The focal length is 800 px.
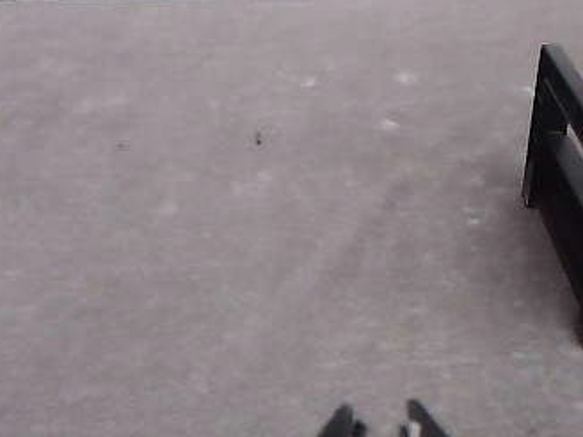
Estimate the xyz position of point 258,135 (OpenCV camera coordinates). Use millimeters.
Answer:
(-19, -49, 482)

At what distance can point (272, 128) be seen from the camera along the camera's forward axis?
0.488 m

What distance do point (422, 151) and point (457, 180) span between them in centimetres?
3.8

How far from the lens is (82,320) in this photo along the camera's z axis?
33.9cm

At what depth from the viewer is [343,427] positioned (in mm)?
115

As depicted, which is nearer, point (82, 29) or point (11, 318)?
point (11, 318)

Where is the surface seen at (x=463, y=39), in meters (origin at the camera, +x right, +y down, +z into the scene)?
(0.130, -0.136, 0.605)

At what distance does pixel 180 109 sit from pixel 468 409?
1.002 ft

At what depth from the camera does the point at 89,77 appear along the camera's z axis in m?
0.572

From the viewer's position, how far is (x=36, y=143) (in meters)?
0.487

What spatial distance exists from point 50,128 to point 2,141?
28 mm

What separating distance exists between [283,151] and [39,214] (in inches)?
5.19

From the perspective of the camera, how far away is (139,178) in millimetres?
442

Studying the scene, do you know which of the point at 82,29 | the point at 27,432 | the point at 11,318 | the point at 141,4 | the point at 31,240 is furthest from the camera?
the point at 141,4

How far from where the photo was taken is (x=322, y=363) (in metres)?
0.305

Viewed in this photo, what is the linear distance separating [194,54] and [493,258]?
324 millimetres

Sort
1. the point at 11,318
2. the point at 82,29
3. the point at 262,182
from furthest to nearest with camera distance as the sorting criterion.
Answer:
1. the point at 82,29
2. the point at 262,182
3. the point at 11,318

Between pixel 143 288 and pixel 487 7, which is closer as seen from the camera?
pixel 143 288

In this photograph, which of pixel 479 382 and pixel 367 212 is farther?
pixel 367 212

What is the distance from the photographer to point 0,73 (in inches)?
23.10

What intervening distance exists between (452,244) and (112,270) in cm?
15.3

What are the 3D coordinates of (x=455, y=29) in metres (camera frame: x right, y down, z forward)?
(0.129, -0.149, 0.626)

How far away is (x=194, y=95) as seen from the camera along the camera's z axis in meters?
0.538
